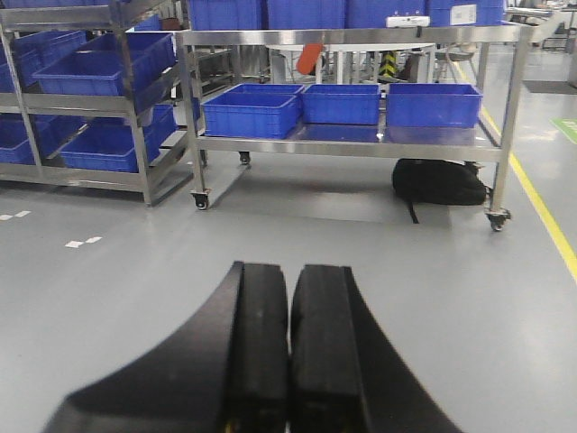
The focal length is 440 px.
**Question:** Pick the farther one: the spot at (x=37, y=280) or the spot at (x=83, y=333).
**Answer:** the spot at (x=37, y=280)

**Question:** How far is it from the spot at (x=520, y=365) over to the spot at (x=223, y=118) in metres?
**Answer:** 1.53 m

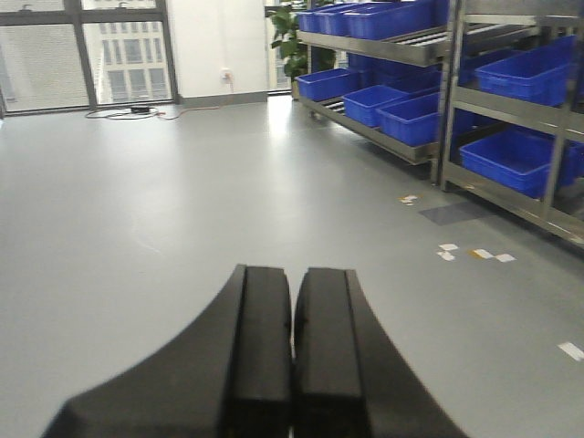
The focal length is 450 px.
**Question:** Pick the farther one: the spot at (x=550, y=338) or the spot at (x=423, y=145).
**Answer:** the spot at (x=423, y=145)

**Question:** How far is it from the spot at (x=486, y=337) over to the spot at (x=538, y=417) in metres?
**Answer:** 0.29 m

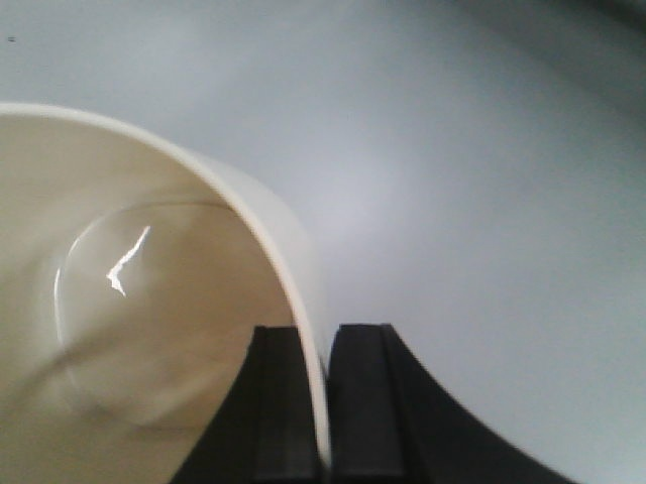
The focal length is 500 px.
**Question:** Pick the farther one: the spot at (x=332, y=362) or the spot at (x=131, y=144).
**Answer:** the spot at (x=131, y=144)

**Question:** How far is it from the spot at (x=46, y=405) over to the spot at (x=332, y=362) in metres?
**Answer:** 0.12 m

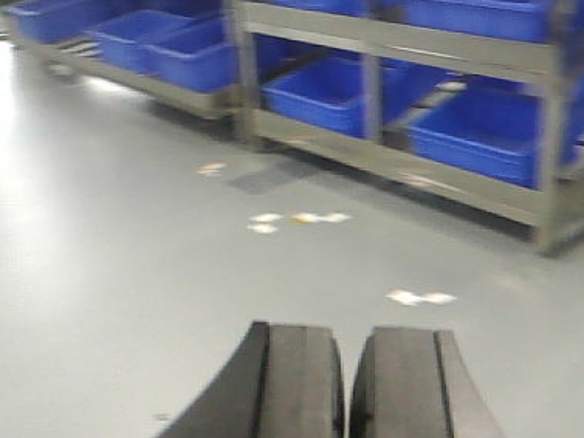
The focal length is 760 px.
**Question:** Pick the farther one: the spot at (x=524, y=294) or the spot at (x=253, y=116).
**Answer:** the spot at (x=253, y=116)

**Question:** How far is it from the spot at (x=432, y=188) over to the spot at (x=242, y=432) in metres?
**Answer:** 2.14 m

